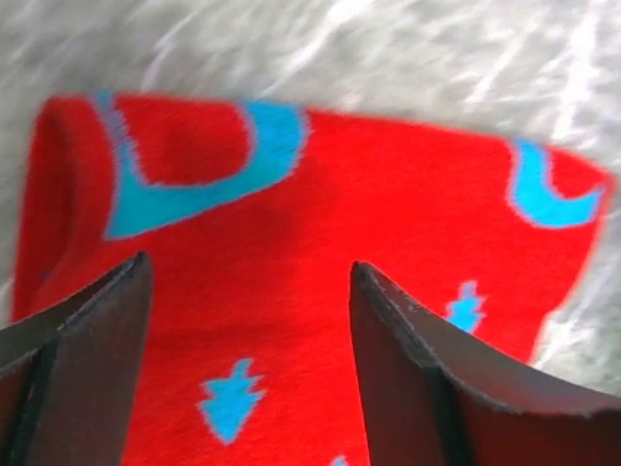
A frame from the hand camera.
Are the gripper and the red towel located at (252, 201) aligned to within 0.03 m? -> yes
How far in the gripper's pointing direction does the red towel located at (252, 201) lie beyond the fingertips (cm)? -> The red towel located at (252, 201) is 3.6 cm ahead.
